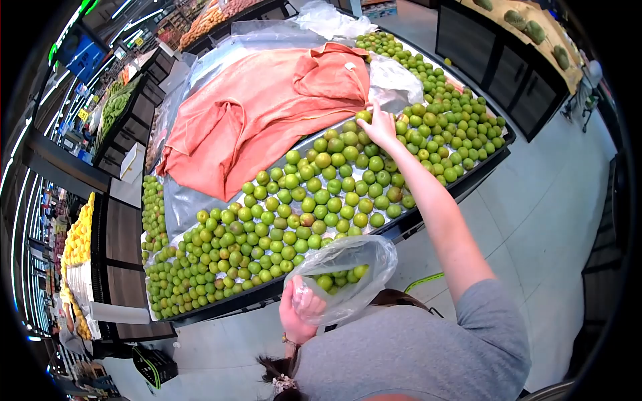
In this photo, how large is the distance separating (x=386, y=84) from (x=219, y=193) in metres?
0.58

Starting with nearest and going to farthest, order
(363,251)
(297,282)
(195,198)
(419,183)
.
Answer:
1. (297,282)
2. (419,183)
3. (363,251)
4. (195,198)

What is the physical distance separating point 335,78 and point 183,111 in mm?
524

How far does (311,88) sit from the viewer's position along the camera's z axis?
51.6 cm

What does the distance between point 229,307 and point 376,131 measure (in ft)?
2.31

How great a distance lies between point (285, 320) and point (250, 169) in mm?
418

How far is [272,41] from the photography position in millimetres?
610

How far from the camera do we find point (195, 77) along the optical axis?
1.791 ft

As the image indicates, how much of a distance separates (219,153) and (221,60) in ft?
1.13

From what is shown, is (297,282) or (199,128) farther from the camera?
(199,128)

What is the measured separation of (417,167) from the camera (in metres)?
0.36

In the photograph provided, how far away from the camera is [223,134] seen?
55.7cm

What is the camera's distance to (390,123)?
46.8cm

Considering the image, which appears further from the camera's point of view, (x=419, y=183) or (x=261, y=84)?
(x=261, y=84)

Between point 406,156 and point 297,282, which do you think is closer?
point 297,282

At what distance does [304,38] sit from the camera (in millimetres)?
686

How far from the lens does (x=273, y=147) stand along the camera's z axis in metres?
0.56

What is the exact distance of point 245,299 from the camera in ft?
1.97

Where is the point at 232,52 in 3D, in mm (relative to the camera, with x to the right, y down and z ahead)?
(-287, -509, 527)

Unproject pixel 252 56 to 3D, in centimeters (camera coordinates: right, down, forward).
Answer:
(-20.7, -46.8, 52.2)

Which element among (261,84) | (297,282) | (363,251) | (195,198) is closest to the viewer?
(297,282)

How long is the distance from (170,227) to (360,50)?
984 mm

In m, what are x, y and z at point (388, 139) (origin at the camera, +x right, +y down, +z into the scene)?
(0.161, -0.137, 0.425)
